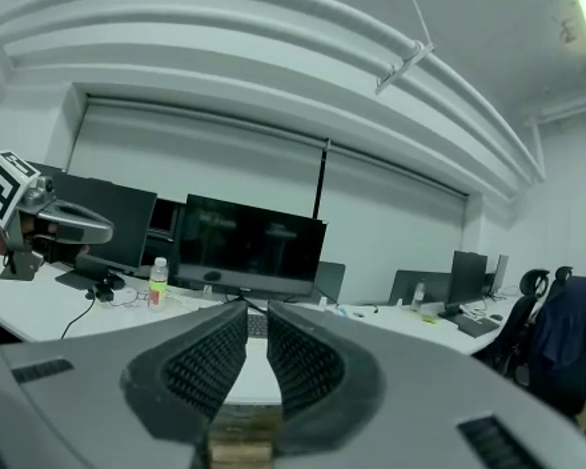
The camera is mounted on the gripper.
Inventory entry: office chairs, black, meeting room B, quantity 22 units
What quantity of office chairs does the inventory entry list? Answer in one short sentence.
The entry lists 22 units.

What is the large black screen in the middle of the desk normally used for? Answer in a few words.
Showing a computer's display

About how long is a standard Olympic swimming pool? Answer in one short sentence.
An Olympic swimming pool is 50 metres long.

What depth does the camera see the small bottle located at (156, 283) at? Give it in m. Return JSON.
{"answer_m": 0.61}

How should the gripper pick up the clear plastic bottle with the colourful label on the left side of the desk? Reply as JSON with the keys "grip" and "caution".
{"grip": "close gently around the middle of the body and keep it upright", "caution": "avoid squeezing hard or knocking the nearby cables"}

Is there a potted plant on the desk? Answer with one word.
No

